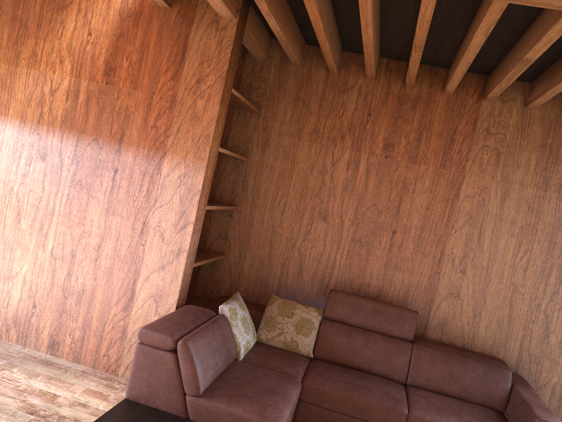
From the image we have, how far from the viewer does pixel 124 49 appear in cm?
302

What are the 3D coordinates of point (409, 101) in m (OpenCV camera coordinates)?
(0.87, -0.81, 3.52)

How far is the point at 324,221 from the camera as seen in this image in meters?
3.64

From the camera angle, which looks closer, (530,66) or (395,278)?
(530,66)

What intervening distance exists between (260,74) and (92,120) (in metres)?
1.31

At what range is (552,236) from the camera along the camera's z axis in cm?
335

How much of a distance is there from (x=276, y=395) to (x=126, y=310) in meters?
1.12

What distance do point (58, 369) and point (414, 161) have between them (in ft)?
8.93

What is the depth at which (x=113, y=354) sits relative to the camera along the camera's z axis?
3048 mm

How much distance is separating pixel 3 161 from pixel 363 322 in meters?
2.63

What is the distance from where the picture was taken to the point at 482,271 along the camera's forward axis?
3440mm

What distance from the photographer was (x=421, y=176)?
3.51 metres

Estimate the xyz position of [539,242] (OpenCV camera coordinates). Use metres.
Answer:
(1.73, 0.20, 3.37)

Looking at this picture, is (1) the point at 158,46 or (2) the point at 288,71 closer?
(1) the point at 158,46

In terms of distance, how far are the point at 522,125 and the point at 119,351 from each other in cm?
309

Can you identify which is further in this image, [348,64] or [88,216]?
[348,64]

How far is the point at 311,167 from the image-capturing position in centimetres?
366

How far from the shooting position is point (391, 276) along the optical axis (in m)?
3.56

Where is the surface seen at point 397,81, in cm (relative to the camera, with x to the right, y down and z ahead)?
(79, -96, 354)

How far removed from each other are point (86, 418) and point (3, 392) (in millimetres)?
482

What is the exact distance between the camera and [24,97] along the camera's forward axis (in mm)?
3152

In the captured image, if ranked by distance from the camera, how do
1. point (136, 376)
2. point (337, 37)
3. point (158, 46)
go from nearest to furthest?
point (136, 376)
point (158, 46)
point (337, 37)

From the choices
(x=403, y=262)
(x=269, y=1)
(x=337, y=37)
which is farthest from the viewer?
(x=403, y=262)
